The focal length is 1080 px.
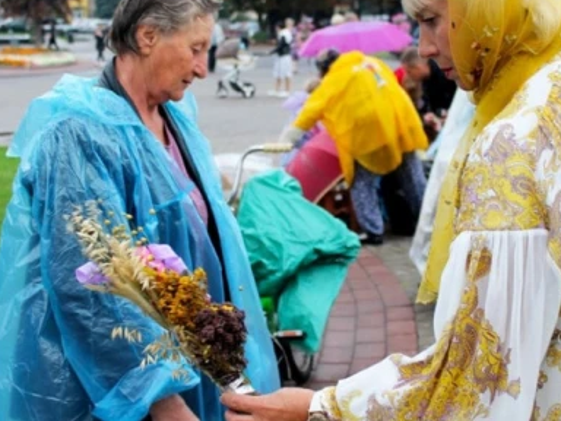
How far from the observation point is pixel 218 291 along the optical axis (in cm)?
269

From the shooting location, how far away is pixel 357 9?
5926cm

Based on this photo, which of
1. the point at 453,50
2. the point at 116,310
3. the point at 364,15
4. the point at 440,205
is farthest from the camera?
the point at 364,15

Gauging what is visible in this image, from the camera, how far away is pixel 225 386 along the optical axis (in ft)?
6.90

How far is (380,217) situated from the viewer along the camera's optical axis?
340 inches

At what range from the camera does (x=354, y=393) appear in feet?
6.07

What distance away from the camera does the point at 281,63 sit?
80.6 ft

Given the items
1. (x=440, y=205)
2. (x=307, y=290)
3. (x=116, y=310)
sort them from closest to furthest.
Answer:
1. (x=116, y=310)
2. (x=440, y=205)
3. (x=307, y=290)

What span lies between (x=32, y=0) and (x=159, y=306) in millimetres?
43501

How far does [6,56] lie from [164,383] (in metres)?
35.8

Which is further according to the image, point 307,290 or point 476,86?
point 307,290

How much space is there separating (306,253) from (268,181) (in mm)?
410

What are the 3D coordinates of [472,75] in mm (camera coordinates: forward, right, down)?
(1897, 340, -239)

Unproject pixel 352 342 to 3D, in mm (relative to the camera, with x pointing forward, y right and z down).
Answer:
(6017, 404, 738)

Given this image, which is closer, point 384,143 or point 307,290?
point 307,290

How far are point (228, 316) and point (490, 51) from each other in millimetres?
696

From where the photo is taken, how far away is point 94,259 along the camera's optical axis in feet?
6.91

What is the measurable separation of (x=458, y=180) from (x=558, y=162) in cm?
18

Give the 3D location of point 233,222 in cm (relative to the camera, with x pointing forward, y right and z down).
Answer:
(286, -13, 3)

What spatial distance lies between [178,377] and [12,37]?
157 ft

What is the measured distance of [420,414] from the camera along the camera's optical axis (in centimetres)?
179

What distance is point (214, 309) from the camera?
2051mm

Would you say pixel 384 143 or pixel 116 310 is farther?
pixel 384 143
